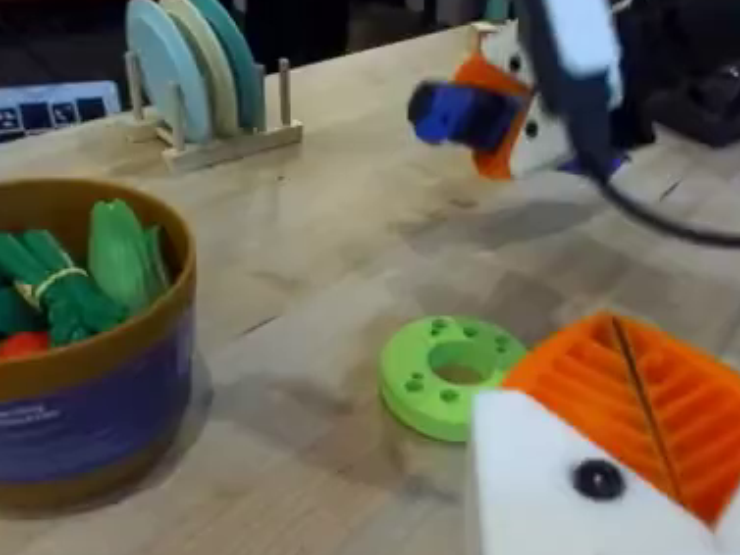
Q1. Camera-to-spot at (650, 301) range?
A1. 49.3 centimeters

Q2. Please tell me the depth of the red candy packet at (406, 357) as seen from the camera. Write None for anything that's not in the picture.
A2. None

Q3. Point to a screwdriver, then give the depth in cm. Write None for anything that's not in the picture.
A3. None

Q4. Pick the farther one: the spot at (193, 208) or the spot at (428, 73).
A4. The spot at (428, 73)

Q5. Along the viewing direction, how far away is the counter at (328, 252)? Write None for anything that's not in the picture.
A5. 51.8 centimeters

